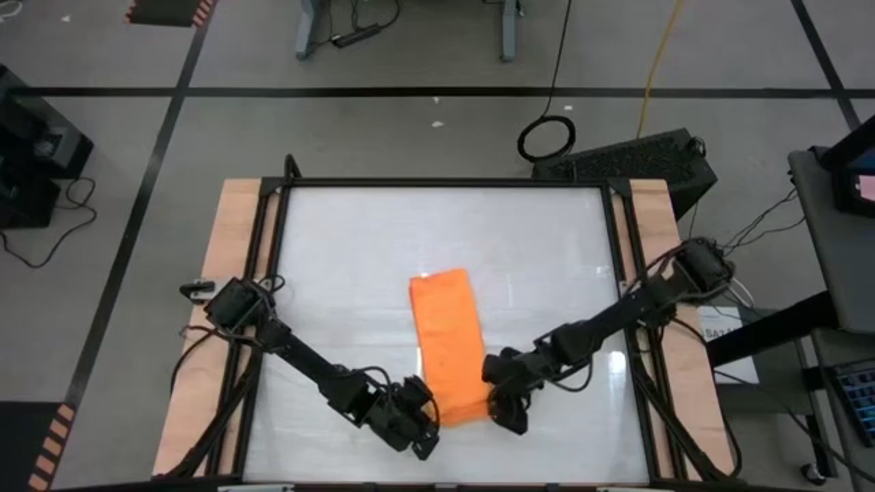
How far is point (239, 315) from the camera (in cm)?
67.6
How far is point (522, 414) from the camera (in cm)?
82.1
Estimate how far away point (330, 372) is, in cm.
73.4
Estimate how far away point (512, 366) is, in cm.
75.6
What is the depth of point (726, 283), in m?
0.654
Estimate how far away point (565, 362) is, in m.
0.767
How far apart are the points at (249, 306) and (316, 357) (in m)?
0.134
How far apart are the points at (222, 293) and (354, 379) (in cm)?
26.2
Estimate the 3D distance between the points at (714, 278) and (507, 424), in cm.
42.5
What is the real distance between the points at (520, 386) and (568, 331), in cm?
12.6
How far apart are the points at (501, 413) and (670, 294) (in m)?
0.365
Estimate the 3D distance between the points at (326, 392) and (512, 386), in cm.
31.8
